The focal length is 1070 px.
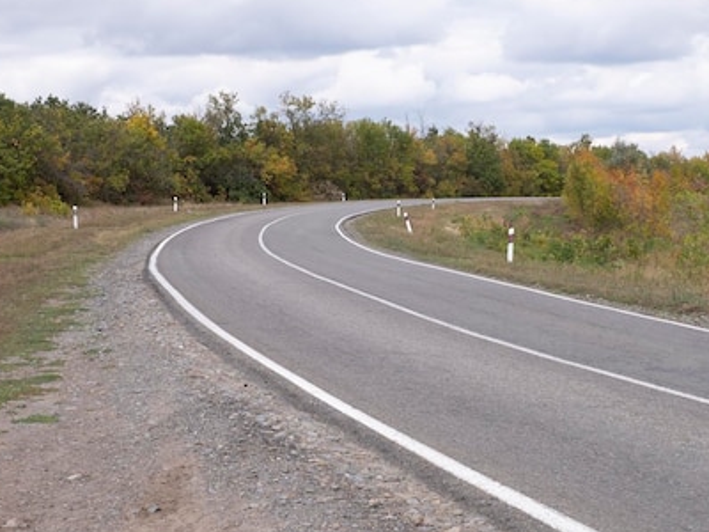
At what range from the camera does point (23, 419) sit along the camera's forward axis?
9.43m

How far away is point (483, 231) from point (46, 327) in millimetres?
32496

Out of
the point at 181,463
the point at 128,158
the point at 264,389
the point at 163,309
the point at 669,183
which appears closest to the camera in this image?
the point at 181,463

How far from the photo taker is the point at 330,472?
727cm

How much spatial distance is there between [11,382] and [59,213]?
42.4m

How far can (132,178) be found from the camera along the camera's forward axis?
6735cm

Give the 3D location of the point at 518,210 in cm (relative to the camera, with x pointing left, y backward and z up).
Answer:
(-901, -5851, 307)

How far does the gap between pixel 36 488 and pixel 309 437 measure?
2068 millimetres

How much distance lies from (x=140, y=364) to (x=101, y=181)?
54115 millimetres

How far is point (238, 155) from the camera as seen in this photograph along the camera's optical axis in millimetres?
78143

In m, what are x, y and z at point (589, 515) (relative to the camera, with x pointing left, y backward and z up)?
(-1.36, -6.15, -1.45)

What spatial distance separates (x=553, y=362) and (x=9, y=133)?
48547 millimetres

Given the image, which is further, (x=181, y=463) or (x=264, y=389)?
(x=264, y=389)

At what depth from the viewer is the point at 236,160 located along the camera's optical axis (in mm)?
78148

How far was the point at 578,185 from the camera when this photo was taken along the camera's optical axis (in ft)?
168

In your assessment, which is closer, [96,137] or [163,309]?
[163,309]

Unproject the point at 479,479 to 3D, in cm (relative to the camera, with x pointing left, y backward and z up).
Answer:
(-82, -695, -139)

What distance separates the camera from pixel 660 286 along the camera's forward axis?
19.6 m

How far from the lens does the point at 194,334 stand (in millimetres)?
14119

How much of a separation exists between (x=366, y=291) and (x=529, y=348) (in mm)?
6557

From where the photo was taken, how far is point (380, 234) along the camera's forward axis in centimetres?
3545

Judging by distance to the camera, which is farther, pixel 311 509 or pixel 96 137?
pixel 96 137

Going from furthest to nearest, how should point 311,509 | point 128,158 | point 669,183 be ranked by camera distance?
1. point 128,158
2. point 669,183
3. point 311,509
